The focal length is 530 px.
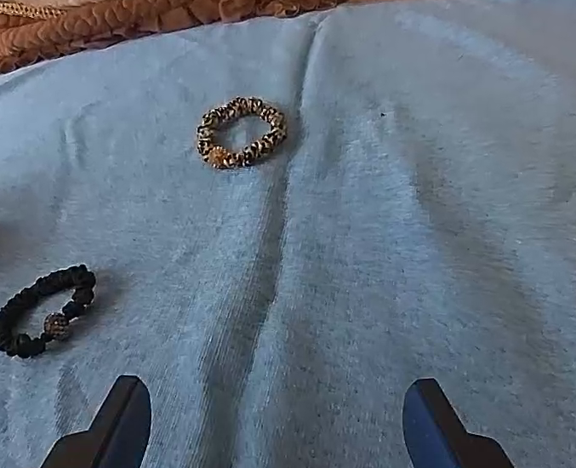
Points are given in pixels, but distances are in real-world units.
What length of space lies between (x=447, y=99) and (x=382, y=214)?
0.109m

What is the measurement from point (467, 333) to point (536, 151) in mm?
125

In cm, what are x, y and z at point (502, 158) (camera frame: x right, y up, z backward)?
(11.5, 4.1, -26.3)

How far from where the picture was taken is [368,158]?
0.934 ft

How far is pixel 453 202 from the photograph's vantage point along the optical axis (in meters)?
0.248

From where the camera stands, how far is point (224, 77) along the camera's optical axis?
0.381 meters

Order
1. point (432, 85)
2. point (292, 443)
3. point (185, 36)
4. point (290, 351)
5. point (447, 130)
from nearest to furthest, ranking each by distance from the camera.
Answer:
point (292, 443), point (290, 351), point (447, 130), point (432, 85), point (185, 36)

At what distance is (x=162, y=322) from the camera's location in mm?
231

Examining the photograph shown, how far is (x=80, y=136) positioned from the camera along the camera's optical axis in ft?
1.188

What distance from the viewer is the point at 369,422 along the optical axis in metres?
0.180

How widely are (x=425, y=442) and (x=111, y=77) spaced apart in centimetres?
41.7

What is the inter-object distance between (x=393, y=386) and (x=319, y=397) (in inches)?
1.12

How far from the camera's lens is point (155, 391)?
20.4cm

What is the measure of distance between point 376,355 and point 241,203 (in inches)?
4.64

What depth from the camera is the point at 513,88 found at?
0.309 metres

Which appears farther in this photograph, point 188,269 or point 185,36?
point 185,36

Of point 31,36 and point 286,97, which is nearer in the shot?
point 286,97

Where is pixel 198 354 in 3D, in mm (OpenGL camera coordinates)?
(-37, -51, -214)

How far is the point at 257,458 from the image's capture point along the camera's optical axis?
0.579ft

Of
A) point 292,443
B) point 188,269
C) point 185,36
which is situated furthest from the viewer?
point 185,36

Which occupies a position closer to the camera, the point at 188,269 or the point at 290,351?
the point at 290,351

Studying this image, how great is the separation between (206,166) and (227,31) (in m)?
0.208

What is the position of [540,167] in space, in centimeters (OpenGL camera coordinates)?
(13.4, 3.6, -25.4)
